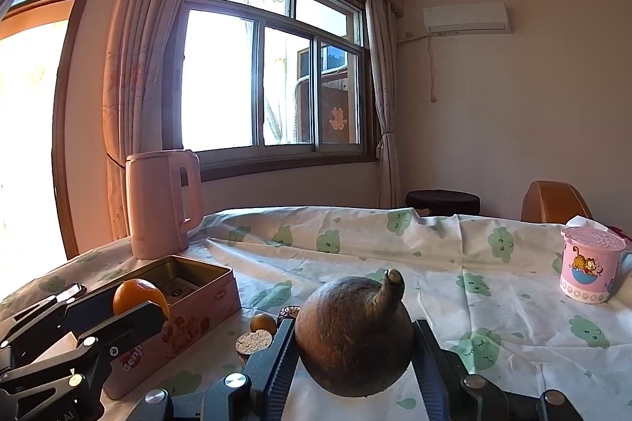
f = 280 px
Query: is the stem at (356, 341) thinner than 2 cm across
Result: No.
Query: Compare the depth of the pink cartoon cup at (589, 267) and the stem at (356, 341); which is closer to the camera?
Result: The stem.
